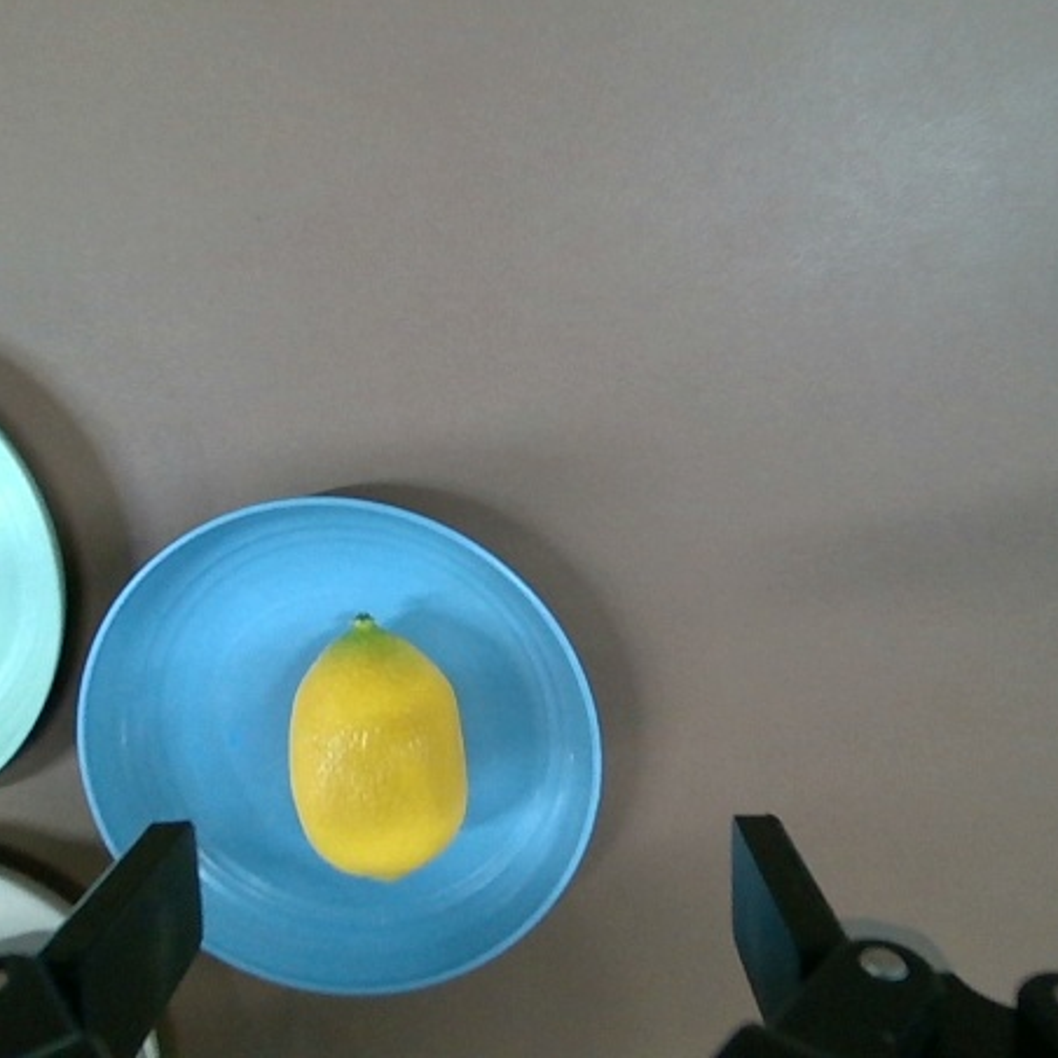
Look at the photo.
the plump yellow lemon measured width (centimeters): 5.7
